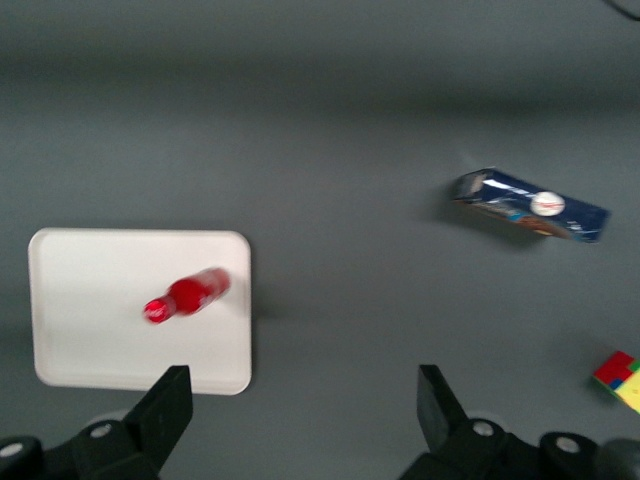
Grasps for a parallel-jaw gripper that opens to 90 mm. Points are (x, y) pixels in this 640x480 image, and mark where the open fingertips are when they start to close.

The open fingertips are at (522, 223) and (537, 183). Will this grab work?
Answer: Yes

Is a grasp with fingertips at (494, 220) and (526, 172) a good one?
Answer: Yes

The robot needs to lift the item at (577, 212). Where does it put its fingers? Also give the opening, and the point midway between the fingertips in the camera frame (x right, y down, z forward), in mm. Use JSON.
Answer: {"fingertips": [[524, 225], [542, 183]], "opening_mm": 58, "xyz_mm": [267, -46, 490]}

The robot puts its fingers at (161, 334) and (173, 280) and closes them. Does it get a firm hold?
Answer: Yes

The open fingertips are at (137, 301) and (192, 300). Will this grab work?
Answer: Yes

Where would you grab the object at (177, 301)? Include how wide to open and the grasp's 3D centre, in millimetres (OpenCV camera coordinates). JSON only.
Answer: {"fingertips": [[167, 281], [177, 330]], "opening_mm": 63, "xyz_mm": [-187, 81, 473]}

